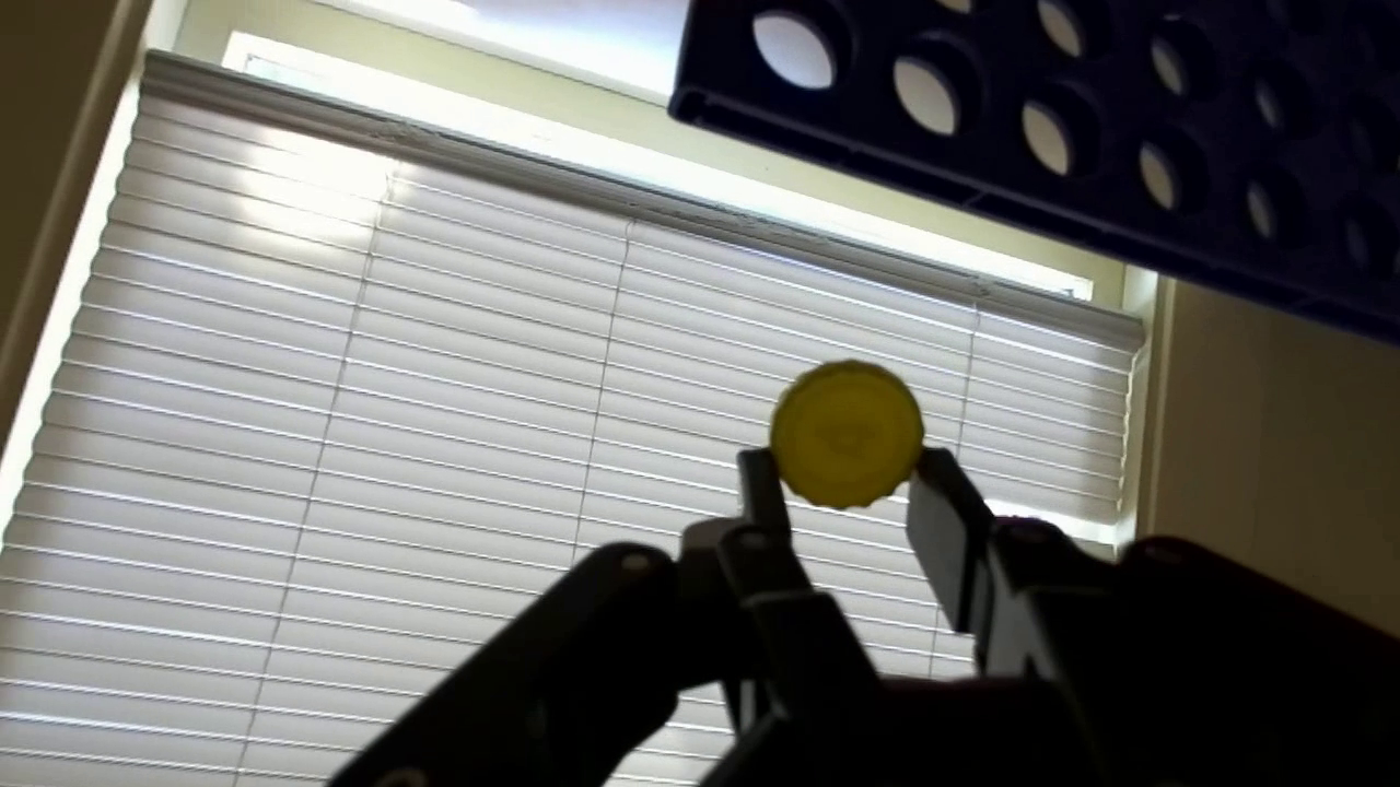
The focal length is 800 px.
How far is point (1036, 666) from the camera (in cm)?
9.8
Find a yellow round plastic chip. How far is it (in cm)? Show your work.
Pixel: (848, 422)
Endpoints: (770, 434), (923, 434)
Span in pixels = 923 - 770 = 153 px
Physical span ≈ 3.0 cm
Depth = focal length · physical span / span in pixels = 800 · 3.0 / 153 = 15.7 cm
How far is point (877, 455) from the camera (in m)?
0.159
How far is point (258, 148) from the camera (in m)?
0.598
